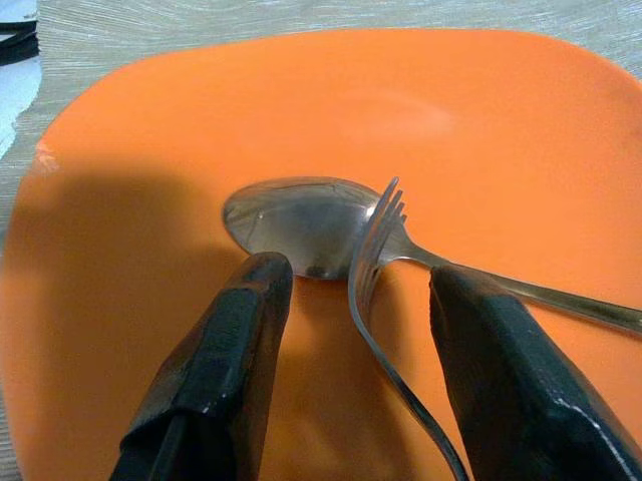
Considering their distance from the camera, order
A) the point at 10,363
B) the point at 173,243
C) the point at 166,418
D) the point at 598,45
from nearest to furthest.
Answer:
the point at 166,418 < the point at 10,363 < the point at 173,243 < the point at 598,45

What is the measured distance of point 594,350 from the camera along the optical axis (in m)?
0.110

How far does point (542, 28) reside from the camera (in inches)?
8.31

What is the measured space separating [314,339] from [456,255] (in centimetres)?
5.4

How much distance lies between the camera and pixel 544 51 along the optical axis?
0.585 ft

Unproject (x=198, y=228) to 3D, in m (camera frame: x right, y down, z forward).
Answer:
(-0.044, -0.006, 0.140)

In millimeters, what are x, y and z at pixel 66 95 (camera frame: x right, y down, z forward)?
(-125, -73, 194)

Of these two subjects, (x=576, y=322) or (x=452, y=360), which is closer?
(x=452, y=360)

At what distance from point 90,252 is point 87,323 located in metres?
0.026

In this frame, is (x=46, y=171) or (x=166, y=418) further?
(x=46, y=171)

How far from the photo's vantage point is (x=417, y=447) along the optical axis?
0.097 m

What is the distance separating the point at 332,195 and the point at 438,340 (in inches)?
2.51

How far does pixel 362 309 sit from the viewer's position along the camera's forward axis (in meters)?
0.117

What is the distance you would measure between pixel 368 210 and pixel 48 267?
0.341ft

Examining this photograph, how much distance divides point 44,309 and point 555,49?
219 millimetres

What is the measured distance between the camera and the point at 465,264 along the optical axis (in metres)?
0.129

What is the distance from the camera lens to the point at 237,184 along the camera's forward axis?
0.496 feet

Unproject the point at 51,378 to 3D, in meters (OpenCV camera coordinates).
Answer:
(-0.072, 0.035, 0.106)

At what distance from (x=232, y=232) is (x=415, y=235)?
0.062m

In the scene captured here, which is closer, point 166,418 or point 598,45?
point 166,418

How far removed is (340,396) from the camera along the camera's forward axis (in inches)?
4.16

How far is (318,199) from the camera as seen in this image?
13.9 centimetres

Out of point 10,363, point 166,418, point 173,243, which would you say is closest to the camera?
point 166,418
